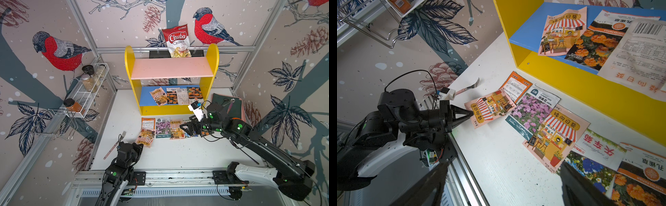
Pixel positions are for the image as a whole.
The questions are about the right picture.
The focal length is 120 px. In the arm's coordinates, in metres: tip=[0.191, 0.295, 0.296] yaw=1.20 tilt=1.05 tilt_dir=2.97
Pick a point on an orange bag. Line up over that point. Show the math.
Orange bag: pixel (515, 85)
Where the gripper would land: (535, 174)
Offset right in the picture ~ -0.037 m
Offset up in the picture ~ 0.300 m
Picture right, in the arm's axes = (cos(yaw), sin(yaw)) = (cos(1.20), sin(1.20)) = (0.362, 0.932)
Picture up, in the arm's axes = (-sin(yaw), cos(yaw)) = (-0.932, 0.362)
Move = offset right * picture right + offset up * picture up = -0.037 * (0.362, 0.932) + 0.300 * (-0.932, 0.362) = (-0.293, 0.074) m
Goal = tip + move = (0.191, 0.295) + (-0.293, 0.074) = (-0.102, 0.369) m
Distance to move = sqrt((-0.293)**2 + 0.074**2) = 0.302 m
Lined up before moving (within 0.02 m)? 0.302 >= 0.02, so no
